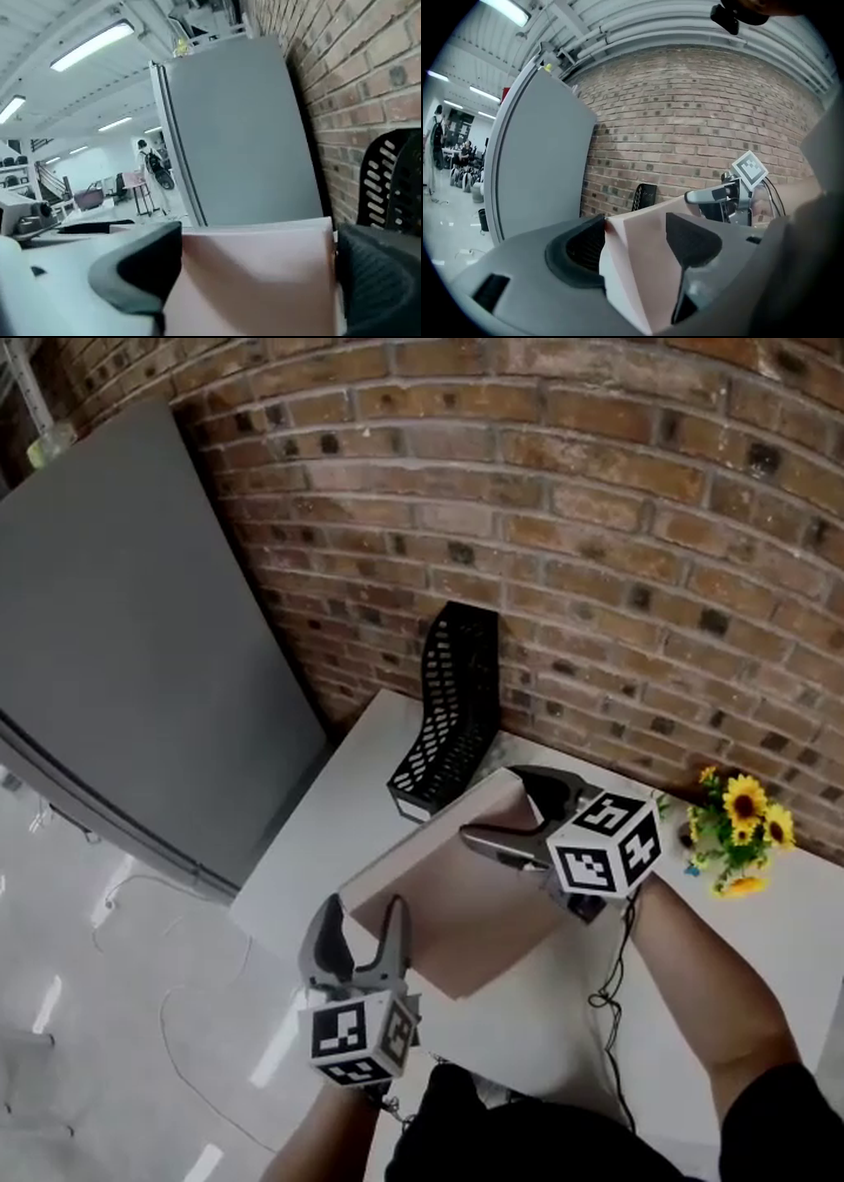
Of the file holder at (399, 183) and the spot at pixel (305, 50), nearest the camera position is the file holder at (399, 183).
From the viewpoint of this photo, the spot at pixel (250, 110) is 634 millimetres away.
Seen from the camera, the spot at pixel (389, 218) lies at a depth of 177 millimetres.
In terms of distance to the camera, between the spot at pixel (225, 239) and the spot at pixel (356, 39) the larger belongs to the spot at pixel (356, 39).
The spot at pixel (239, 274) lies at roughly 106 millimetres from the camera.
